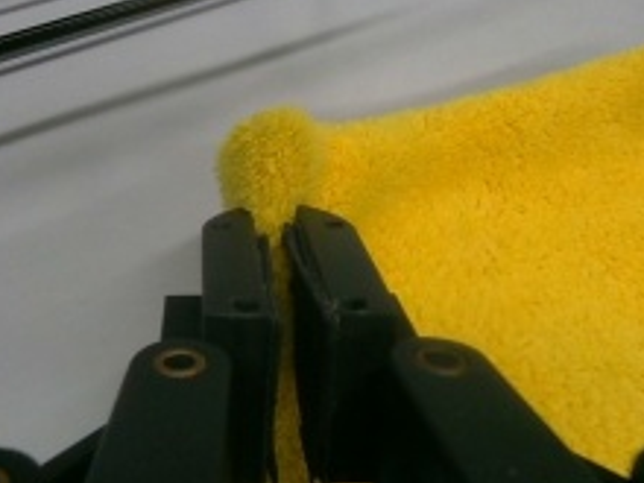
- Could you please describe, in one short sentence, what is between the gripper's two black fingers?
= A fold of the fuzzy fabric is between the two black fingers.
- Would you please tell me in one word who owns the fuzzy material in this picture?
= Unknown
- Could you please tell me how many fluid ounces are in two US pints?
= 32 US fluid ounces
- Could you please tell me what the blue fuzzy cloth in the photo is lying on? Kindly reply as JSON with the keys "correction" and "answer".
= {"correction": "The fuzzy cloth is yellow, not blue.", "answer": "It is lying on a pale grey or white surface."}
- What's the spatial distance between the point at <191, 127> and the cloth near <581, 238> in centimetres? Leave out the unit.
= 9.6
